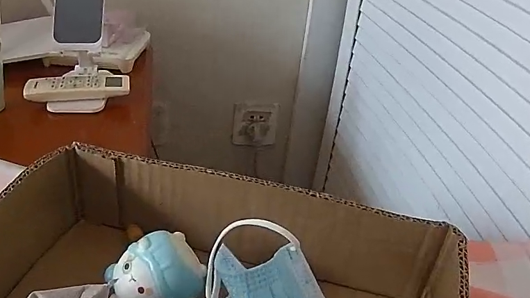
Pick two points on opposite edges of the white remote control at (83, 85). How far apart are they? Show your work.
Physical size: about 13.7 cm
Edge pixels: (22, 91), (129, 82)
Size in pixels = sqrt((129 - 22)^2 + (91 - 82)^2) = 107 px
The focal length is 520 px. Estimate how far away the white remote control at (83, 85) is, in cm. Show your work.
Depth = focal length * physical size / size in pixels = 520 * 13.7 / 107 = 66.6 cm
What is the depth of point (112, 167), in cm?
32.4
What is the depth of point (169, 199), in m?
0.33
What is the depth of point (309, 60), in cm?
90.3
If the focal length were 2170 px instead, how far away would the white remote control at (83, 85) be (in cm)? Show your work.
Depth = focal length * physical size / size in pixels = 2170 * 13.7 / 107 = 277.8 cm
